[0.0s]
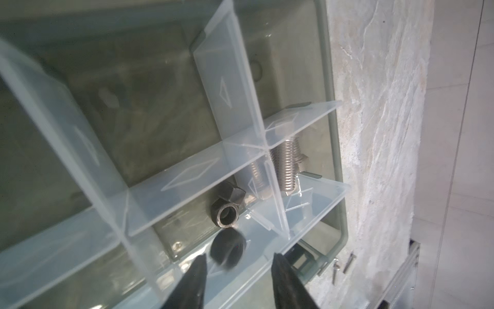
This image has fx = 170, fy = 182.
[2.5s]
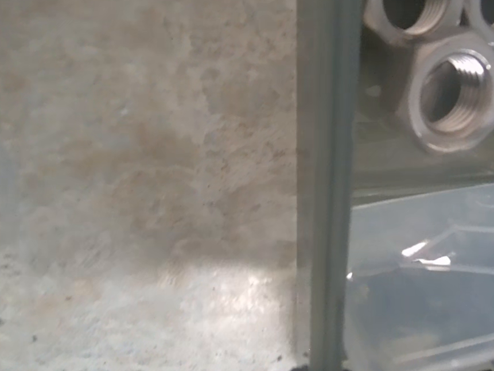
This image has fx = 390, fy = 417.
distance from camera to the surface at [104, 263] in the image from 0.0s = 4.4 in
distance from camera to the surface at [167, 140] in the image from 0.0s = 4.6 in
